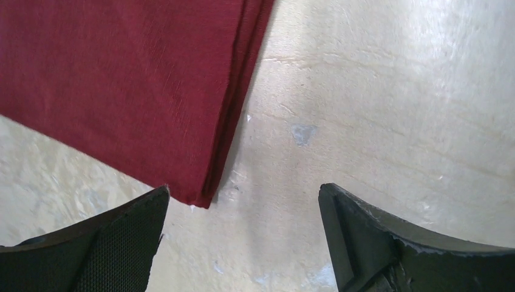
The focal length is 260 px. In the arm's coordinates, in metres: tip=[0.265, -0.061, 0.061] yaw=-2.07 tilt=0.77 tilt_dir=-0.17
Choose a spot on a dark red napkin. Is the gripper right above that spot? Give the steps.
Dark red napkin: pixel (126, 72)
Going straight down, the gripper lands at: (271, 174)
Error right in the image ~ -0.119 m
Error up in the image ~ 0.079 m
Image right, in the arm's axes = (cos(yaw), sin(yaw)) = (cos(-2.07), sin(-2.07)) = (-0.479, -0.878)
Image up, in the arm's axes = (-sin(yaw), cos(yaw)) = (0.878, -0.479)
Move = error right * image right + error up * image up = -0.119 * (-0.479, -0.878) + 0.079 * (0.878, -0.479) = (0.126, 0.067) m
Goal = tip + move = (0.265, -0.061) + (0.126, 0.067) = (0.391, 0.006) m
Length of the move = sqrt(0.126**2 + 0.067**2) = 0.143 m
Lined up (within 0.02 m)? 0.143 >= 0.02, so no
